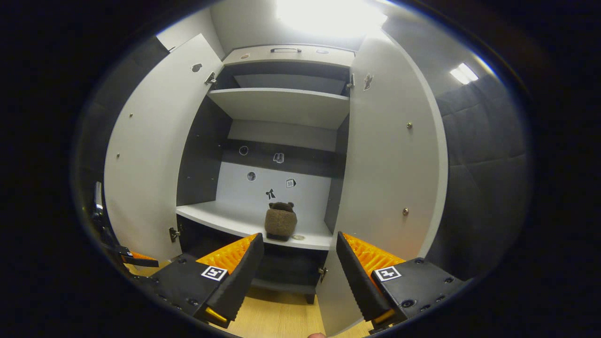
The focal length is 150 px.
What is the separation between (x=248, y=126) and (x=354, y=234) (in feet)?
2.073

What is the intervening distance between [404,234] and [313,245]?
0.261 m

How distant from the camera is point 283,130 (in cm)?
62.9

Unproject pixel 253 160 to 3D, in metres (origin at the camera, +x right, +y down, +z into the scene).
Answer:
(-0.200, -0.056, 0.618)

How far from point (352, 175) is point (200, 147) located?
0.485 m

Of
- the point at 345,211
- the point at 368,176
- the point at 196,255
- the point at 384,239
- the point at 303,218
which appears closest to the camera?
the point at 384,239

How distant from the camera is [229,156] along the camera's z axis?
24.21 inches

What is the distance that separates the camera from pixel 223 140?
58.9cm

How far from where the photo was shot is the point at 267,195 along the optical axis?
60.6cm

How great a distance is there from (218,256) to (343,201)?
0.282 metres

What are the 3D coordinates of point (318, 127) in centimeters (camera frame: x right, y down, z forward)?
(7.7, -22.2, 63.1)

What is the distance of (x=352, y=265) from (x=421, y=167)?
0.112 metres

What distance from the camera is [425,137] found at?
3.90 inches

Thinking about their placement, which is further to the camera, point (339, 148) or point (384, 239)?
point (339, 148)

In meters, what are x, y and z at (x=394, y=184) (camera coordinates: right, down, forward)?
(0.107, 0.016, 0.147)

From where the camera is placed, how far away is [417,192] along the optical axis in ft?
0.344

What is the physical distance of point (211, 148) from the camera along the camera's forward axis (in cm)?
50.4

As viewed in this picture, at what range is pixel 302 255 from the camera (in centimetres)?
53.7

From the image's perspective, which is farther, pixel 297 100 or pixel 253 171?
pixel 253 171

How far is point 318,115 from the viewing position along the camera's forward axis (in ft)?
1.655

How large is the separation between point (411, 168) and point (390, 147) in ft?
0.180

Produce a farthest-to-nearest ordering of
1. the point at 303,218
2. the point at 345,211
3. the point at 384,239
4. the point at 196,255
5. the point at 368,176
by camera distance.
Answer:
the point at 303,218 > the point at 196,255 > the point at 345,211 > the point at 368,176 > the point at 384,239

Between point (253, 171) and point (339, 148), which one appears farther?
point (253, 171)
